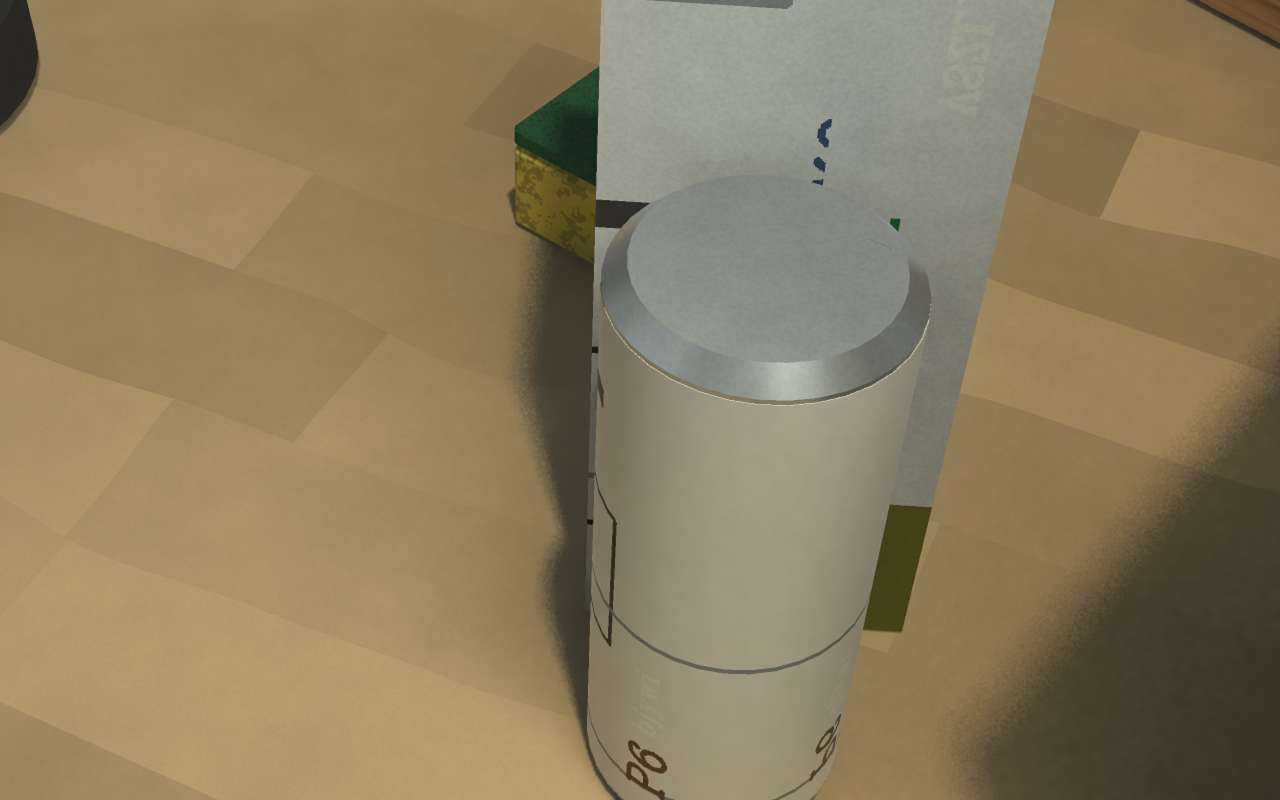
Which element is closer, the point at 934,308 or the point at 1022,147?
the point at 934,308

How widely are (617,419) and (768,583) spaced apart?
0.039 m

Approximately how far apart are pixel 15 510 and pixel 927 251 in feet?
0.740

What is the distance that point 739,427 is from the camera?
26.8cm

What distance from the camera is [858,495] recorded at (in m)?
0.288

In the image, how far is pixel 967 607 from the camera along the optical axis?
15.83 inches

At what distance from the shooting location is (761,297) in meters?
0.274

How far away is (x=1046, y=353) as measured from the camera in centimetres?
46.2

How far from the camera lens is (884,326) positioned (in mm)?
270

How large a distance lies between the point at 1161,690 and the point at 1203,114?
0.726 ft

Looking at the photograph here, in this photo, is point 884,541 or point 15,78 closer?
point 884,541

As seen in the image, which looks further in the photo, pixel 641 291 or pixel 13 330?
pixel 13 330

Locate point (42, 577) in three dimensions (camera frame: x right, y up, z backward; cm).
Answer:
(-13.5, -4.0, -39.8)

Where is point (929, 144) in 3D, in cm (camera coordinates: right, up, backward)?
(4.9, 4.3, -29.9)

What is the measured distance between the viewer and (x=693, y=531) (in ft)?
0.947

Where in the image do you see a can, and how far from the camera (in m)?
[742,481], 0.277 m

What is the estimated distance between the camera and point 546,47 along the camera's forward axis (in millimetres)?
550

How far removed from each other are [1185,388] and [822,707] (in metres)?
0.173
